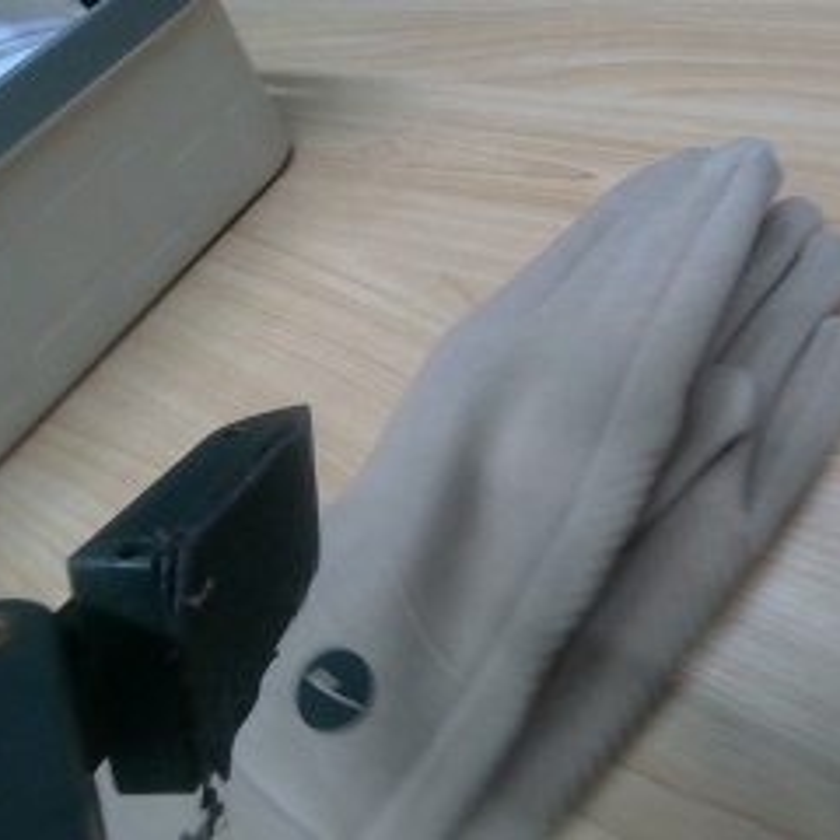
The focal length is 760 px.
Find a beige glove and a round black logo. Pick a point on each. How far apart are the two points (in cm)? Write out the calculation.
Beige glove: pixel (484, 516), depth: about 16.1 cm
Round black logo: pixel (334, 687), depth: about 14.4 cm
Offset across the image: about 4.1 cm
Depth offset = 16.1 - 14.4 = 1.7 cm
Distance = sqrt(offset across the image^2 + depth offset^2) = sqrt(4.1^2 + 1.7^2) = 4.4 cm
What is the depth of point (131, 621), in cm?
6.6
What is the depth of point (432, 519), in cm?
15.9
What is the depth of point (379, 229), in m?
0.280
